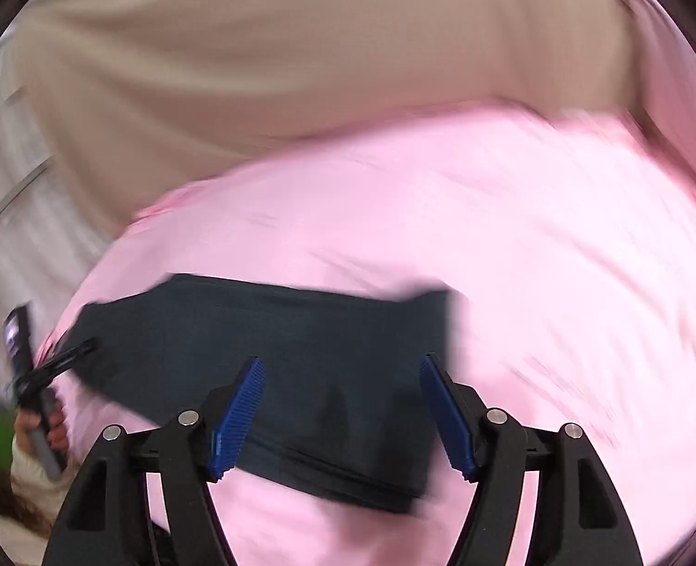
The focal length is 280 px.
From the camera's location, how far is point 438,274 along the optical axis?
0.676ft

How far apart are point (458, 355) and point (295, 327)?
123mm

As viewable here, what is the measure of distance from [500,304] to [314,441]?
148 mm

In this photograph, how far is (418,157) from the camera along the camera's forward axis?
12.94 inches

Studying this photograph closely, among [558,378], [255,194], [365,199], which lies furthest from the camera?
[255,194]

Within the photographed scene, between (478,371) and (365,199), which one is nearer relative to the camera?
(478,371)

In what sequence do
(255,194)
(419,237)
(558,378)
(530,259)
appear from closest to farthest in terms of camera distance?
(558,378) < (530,259) < (419,237) < (255,194)

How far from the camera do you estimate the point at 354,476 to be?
12.9 cm

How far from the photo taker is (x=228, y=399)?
83 mm

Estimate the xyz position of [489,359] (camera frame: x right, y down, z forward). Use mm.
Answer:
(85, 45, 151)

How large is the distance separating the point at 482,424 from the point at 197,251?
1.328 feet

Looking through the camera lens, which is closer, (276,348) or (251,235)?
(276,348)

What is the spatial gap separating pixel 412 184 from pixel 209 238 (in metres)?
0.29

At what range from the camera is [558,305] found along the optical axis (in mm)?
156

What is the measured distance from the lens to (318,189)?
1.166ft

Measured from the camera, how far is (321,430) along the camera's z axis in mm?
155

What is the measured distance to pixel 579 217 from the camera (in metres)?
0.19

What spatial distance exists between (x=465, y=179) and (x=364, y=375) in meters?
0.23

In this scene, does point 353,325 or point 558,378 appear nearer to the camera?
point 558,378

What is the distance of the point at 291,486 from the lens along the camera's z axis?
13.4cm

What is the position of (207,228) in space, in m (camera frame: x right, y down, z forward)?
(-0.225, -0.089, 0.412)

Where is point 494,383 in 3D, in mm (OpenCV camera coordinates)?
(84, 57, 140)

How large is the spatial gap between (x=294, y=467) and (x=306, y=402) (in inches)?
1.74
